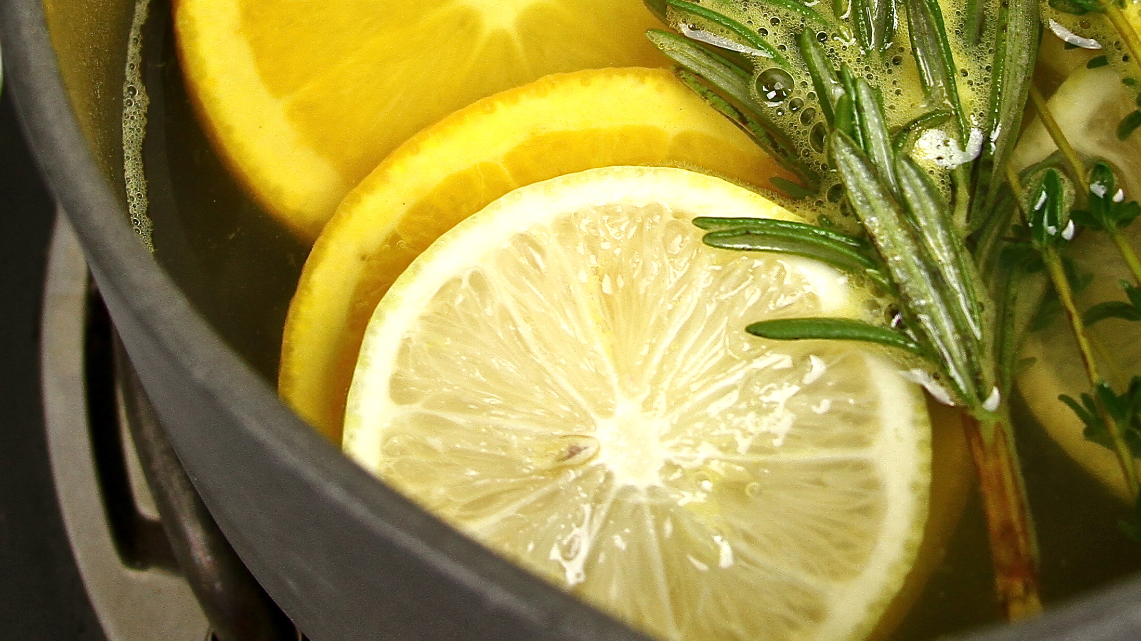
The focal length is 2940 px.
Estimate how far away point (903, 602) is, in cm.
30.3
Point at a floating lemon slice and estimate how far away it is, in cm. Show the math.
Location: (652, 417)
Edge pixels: (406, 270), (907, 573)
Apparent span = sqrt((907 - 406)^2 + (573 - 270)^2) = 585 px
True span: about 6.0 cm
Distance from the camera = focal length * true span / apparent span = 2940 * 6.0 / 585 = 30.2 cm
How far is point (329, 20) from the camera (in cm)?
33.3
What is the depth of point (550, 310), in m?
0.304
